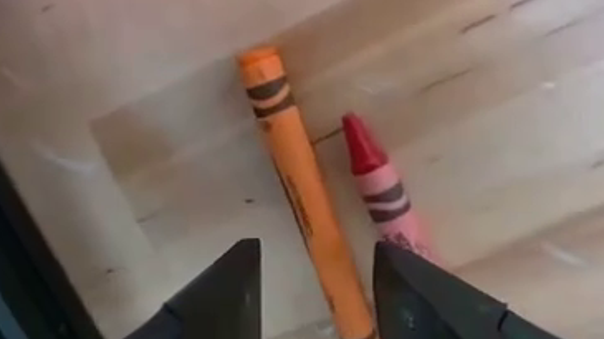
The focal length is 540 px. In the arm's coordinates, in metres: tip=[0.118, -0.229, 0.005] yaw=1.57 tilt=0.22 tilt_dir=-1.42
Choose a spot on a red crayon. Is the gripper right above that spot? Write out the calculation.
Red crayon: pixel (378, 181)
Where the gripper would land: (327, 237)
Error right in the picture ≈ 0.010 m
Error up in the picture ≈ 0.014 m
Picture right, in the arm's axes = (cos(yaw), sin(yaw)) = (cos(1.57), sin(1.57)) = (0.001, 1.000)
Picture up, in the arm's axes = (-sin(yaw), cos(yaw)) = (-1.000, 0.001)
Move = error right * picture right + error up * picture up = 0.010 * (0.001, 1.000) + 0.014 * (-1.000, 0.001) = (-0.014, 0.010) m
Target = tip + move = (0.118, -0.229) + (-0.014, 0.010) = (0.104, -0.219) m
Length of the move = sqrt((-0.014)^2 + 0.010^2) = 0.017 m
Lined up (within 0.02 m)? 0.017 < 0.02, so yes
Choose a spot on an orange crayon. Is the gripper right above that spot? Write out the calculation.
Orange crayon: pixel (263, 76)
Where the gripper would land: (327, 237)
Error right in the picture ≈ -0.015 m
Error up in the picture ≈ 0.035 m
Picture right, in the arm's axes = (cos(yaw), sin(yaw)) = (cos(1.57), sin(1.57)) = (0.001, 1.000)
Picture up, in the arm's axes = (-sin(yaw), cos(yaw)) = (-1.000, 0.001)
Move = error right * picture right + error up * picture up = -0.015 * (0.001, 1.000) + 0.035 * (-1.000, 0.001) = (-0.035, -0.015) m
Target = tip + move = (0.118, -0.229) + (-0.035, -0.015) = (0.083, -0.244) m
Length of the move = sqrt((-0.035)^2 + (-0.015)^2) = 0.038 m
Lined up (within 0.02 m)? 0.038 >= 0.02, so no
